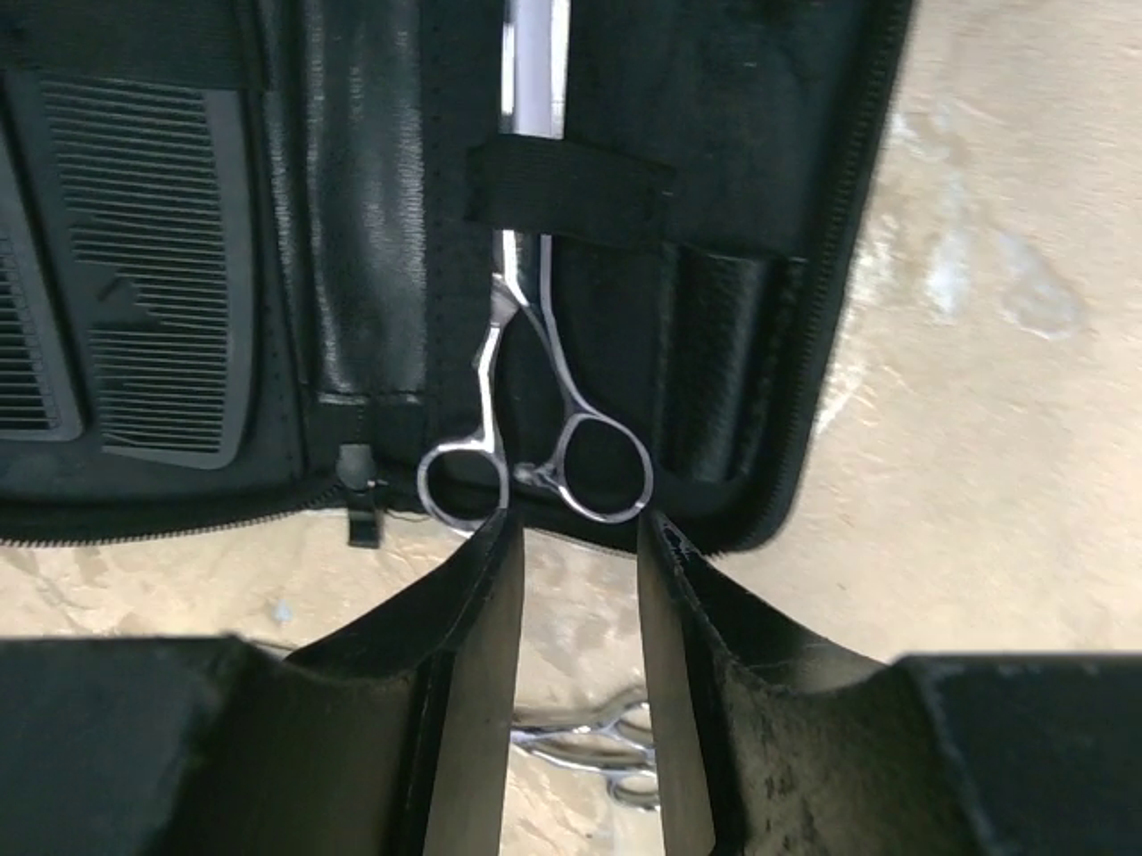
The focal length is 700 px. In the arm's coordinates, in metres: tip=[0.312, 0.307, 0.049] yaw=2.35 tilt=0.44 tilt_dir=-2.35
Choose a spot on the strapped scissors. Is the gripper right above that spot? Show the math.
Strapped scissors: pixel (536, 468)
Spot straight below the gripper: (581, 456)
Error right in the image ≈ -0.011 m
Error up in the image ≈ -0.004 m
Image right, in the arm's axes = (cos(yaw), sin(yaw)) = (cos(2.35), sin(2.35)) = (-0.703, 0.711)
Image up, in the arm's axes = (-sin(yaw), cos(yaw)) = (-0.711, -0.703)
Move = error right · image right + error up · image up = -0.011 · (-0.703, 0.711) + (-0.004) · (-0.711, -0.703) = (0.011, -0.005) m
Target = tip + move = (0.312, 0.307) + (0.011, -0.005) = (0.323, 0.302) m
Distance to move = √(0.011² + (-0.005)²) = 0.012 m
Lined up (within 0.02 m)? 0.012 < 0.02, so yes
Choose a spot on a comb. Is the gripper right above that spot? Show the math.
Comb: pixel (150, 268)
Spot straight below the gripper: (581, 456)
Error right in the image ≈ -0.096 m
Error up in the image ≈ 0.049 m
Image right, in the arm's axes = (cos(yaw), sin(yaw)) = (cos(2.35), sin(2.35)) = (-0.703, 0.711)
Image up, in the arm's axes = (-sin(yaw), cos(yaw)) = (-0.711, -0.703)
Move = error right · image right + error up · image up = -0.096 · (-0.703, 0.711) + 0.049 · (-0.711, -0.703) = (0.033, -0.103) m
Target = tip + move = (0.312, 0.307) + (0.033, -0.103) = (0.345, 0.204) m
Distance to move = √(0.033² + (-0.103)²) = 0.108 m
Lined up (within 0.02 m)? 0.108 ≥ 0.02, so no
